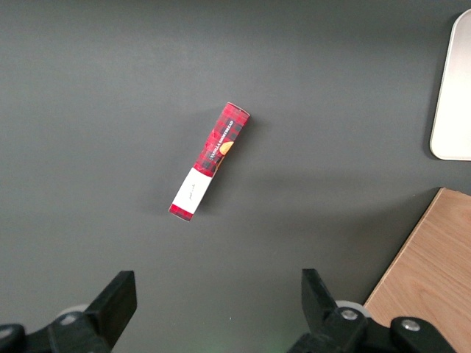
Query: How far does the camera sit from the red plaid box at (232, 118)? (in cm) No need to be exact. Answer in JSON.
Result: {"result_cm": 46}
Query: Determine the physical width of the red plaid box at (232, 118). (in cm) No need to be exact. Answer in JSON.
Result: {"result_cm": 4}
